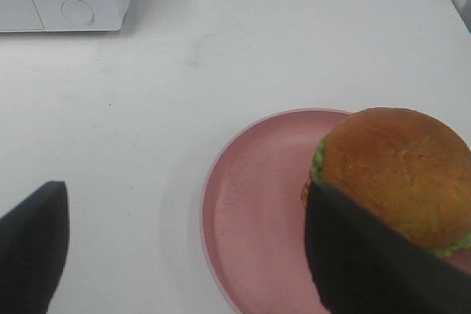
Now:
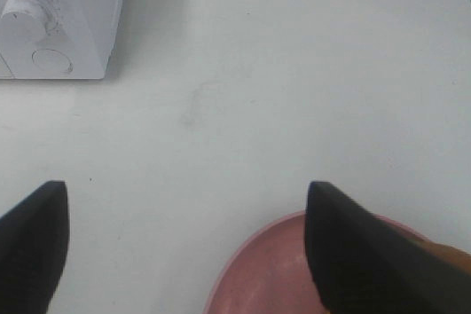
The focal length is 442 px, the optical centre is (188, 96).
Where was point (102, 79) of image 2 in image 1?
[119, 31]
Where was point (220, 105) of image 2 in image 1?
[219, 50]
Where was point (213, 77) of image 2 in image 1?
[213, 31]
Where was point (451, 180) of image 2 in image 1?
[416, 100]
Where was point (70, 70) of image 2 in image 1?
[92, 21]
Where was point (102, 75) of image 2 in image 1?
[119, 27]
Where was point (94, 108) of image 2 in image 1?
[112, 55]
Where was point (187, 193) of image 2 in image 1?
[192, 113]
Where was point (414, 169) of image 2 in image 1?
[385, 93]
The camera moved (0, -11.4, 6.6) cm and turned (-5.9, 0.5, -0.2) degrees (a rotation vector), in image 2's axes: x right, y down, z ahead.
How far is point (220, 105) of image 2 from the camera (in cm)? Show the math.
Same point in image 1: (219, 50)
Lens distortion: small
Corrected for the turn = (219, 50) rotated by (5.9, -0.5, 0.2) degrees = (216, 3)
Shift in y = 3 - 105 = -102 px
Pixels from centre = 3 - 96 = -93 px
Depth = (focal length * move down - pixels from centre * move ahead) / shift = (442 * (-11.4) - (-93) * 6.6) / (-102) = (-5038.8 - (-613.8)) / (-102) = -4425 / (-102) = 43.4 cm
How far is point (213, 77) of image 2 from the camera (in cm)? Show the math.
Same point in image 1: (213, 31)
Lens distortion: small
Corrected for the turn = (213, 31) rotated by (5.9, -0.5, 0.2) degrees = (210, -16)
Shift in y = -16 - 77 = -93 px
Pixels from centre = -16 - 96 = -112 px
Depth = (focal length * move down - pixels from centre * move ahead) / shift = (442 * (-11.4) - (-112) * 6.6) / (-93) = (-5038.8 - (-739.2)) / (-93) = -4299.6 / (-93) = 46.2 cm
